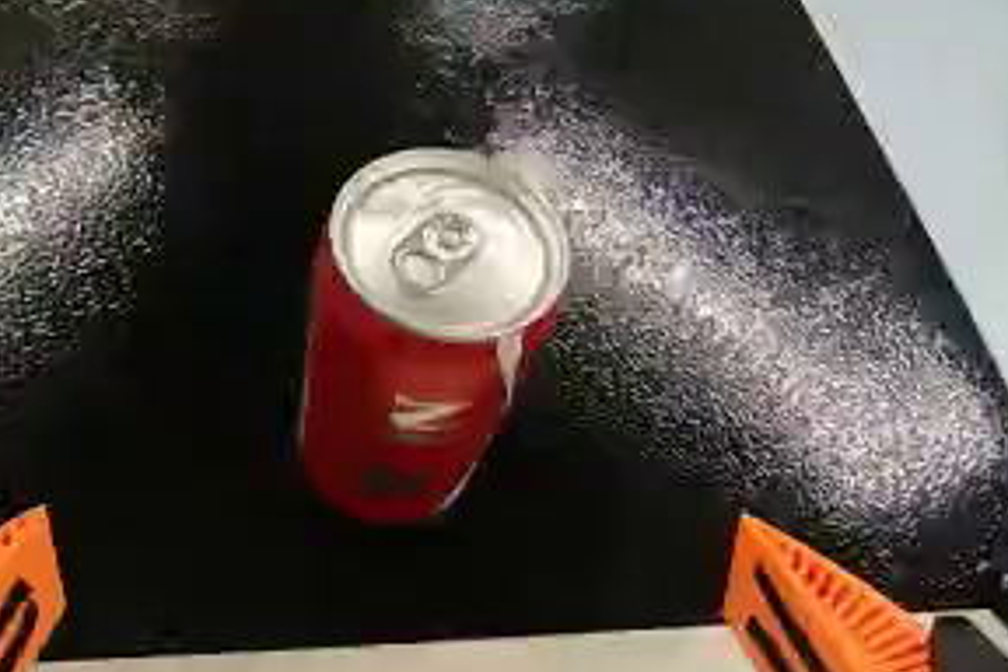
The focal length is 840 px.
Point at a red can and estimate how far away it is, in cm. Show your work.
Pixel: (442, 267)
Opposite edges: (313, 300), (519, 369)
Size in the image = sqrt((519 - 313)^2 + (369 - 300)^2) = 217 px
Physical size ≈ 5.1 cm
Distance from the camera = focal length * physical size / size in the image = 840 * 5.1 / 217 = 19.7 cm
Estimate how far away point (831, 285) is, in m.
0.344
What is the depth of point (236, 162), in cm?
33.1
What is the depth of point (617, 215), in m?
0.347
